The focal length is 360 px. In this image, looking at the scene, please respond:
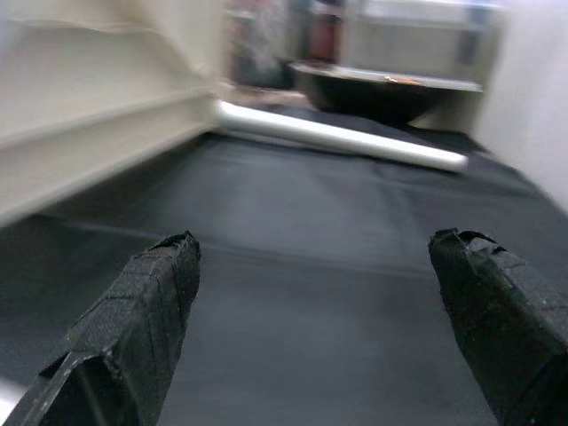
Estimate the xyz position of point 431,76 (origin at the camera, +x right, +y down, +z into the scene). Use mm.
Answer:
(312, -280, 749)

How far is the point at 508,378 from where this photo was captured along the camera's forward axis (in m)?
0.069

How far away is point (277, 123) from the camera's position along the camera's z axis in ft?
1.937

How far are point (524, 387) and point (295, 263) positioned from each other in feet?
0.694

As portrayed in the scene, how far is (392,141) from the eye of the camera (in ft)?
1.854

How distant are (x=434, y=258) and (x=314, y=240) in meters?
0.211

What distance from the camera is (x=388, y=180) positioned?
48.6cm

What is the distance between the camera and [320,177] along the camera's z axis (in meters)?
0.459

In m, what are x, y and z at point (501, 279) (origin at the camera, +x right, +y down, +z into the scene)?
(0.045, 0.014, 0.073)

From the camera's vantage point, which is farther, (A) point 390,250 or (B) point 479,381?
(A) point 390,250

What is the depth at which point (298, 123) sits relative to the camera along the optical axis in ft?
1.943

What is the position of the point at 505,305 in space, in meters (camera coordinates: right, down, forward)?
(0.044, 0.019, 0.070)

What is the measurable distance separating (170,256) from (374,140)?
20.67 inches

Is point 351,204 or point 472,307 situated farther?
point 351,204

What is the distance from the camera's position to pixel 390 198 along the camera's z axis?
426 millimetres

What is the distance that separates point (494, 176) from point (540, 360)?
0.589m

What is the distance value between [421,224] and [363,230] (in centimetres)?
7.6

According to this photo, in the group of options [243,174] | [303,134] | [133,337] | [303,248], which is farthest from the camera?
[303,134]

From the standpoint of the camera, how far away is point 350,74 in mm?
810

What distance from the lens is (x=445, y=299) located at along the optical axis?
0.092m

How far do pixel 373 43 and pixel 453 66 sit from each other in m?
0.179

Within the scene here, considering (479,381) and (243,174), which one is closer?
(479,381)

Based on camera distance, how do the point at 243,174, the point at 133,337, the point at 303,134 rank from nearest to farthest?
the point at 133,337 < the point at 243,174 < the point at 303,134
